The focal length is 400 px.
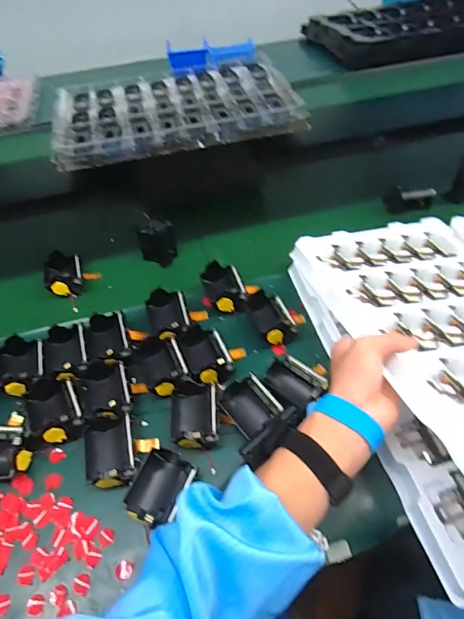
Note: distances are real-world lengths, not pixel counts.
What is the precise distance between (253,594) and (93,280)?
47.6 cm

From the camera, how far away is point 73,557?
394mm

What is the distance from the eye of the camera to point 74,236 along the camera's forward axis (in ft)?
2.743

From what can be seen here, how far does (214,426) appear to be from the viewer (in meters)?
0.437

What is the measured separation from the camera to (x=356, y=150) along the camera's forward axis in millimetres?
831

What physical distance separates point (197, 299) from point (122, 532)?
299 mm

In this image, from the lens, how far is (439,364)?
1.272 ft

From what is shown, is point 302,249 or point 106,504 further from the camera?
point 302,249

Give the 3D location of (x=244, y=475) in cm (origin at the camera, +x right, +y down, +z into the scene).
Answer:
(1.0, 13.6, 32.6)

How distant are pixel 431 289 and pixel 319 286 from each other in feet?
0.481

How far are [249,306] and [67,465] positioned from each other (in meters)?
0.290

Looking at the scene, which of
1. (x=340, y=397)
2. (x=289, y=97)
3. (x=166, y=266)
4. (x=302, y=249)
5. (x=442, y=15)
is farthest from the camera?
(x=442, y=15)

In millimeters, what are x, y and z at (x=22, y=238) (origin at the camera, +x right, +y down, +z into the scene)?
(-407, -138, 773)

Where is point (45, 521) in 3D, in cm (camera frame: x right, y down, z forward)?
(-19.4, 22.0, 41.4)

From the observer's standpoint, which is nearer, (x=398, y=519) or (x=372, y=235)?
(x=398, y=519)

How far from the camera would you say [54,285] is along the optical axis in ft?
1.885

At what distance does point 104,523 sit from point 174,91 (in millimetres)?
845

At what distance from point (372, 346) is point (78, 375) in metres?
0.341

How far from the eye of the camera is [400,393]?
362mm

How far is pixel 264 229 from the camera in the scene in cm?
68.9

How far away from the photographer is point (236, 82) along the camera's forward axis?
88.9cm

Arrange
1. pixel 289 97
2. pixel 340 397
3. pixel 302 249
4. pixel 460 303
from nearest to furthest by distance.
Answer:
pixel 340 397 < pixel 460 303 < pixel 302 249 < pixel 289 97

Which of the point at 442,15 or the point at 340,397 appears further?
the point at 442,15
